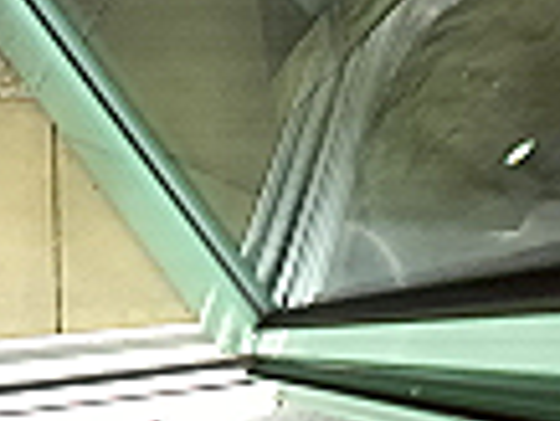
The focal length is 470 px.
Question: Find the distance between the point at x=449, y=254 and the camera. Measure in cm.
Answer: 34.3 cm

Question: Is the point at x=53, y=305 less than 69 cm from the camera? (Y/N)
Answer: N

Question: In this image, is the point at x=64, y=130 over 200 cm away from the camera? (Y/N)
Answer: N

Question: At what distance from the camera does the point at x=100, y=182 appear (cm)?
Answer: 96.9 cm

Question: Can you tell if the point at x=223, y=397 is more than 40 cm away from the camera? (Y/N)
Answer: Y

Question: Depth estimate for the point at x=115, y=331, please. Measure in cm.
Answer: 100.2 cm

